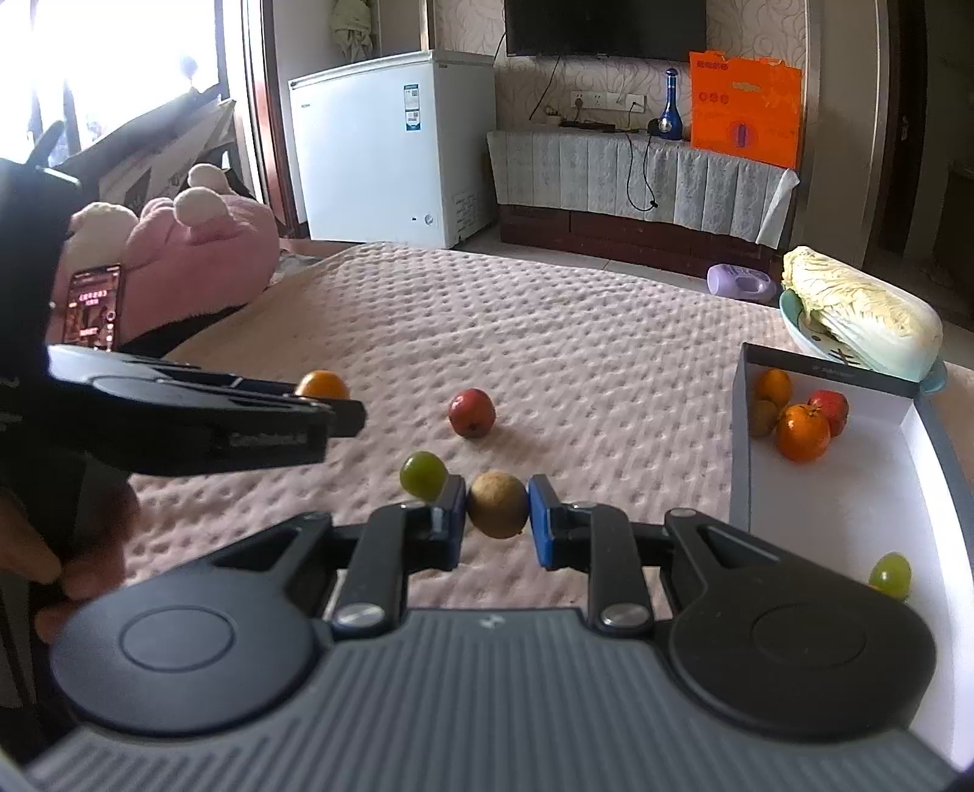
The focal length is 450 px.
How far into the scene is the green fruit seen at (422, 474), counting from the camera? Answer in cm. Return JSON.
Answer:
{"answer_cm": 25.0}
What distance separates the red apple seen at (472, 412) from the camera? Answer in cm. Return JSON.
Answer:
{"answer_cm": 29.0}
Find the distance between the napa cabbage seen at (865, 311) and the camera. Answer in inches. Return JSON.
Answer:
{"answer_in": 12.3}
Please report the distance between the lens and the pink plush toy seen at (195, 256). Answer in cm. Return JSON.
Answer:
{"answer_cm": 39.8}
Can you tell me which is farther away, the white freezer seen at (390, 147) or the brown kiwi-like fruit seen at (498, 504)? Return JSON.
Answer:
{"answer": "white freezer"}
